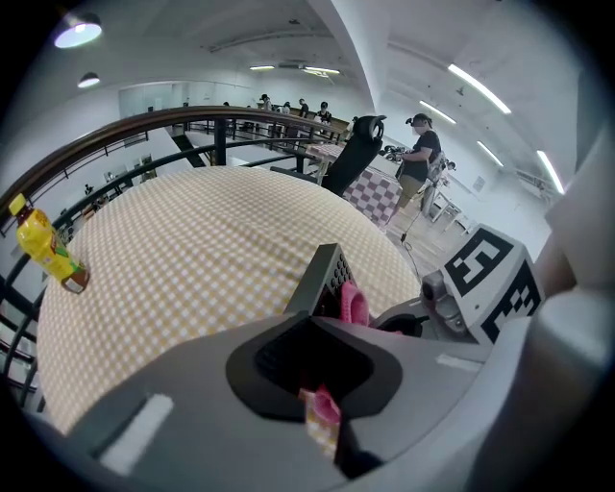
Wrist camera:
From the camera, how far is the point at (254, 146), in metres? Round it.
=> 3.54 m.
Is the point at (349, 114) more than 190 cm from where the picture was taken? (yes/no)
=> Yes.
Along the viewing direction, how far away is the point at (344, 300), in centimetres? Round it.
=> 15 cm.
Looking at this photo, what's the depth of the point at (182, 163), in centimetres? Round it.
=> 252 cm.
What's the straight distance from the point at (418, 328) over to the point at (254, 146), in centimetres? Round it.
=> 473 cm.
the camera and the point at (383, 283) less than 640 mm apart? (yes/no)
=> Yes.
